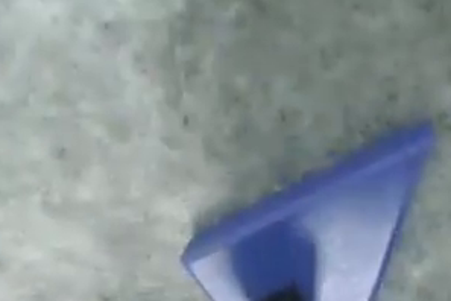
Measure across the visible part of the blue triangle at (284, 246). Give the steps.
Actual size ~ 2.9 cm
Opposite edges: (219, 222), (380, 283)
Apparent size = sqrt((380 - 219)**2 + (283 - 222)**2) = 172 px
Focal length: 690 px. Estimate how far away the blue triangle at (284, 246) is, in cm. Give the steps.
Distance from the camera = focal length * actual size / apparent size = 690 * 2.9 / 172 = 11.6 cm
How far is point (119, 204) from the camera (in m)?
0.115
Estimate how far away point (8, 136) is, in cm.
11.1
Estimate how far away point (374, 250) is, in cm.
11.6
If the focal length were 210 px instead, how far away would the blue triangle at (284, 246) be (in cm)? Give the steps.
Distance from the camera = focal length * actual size / apparent size = 210 * 2.9 / 172 = 3.5 cm
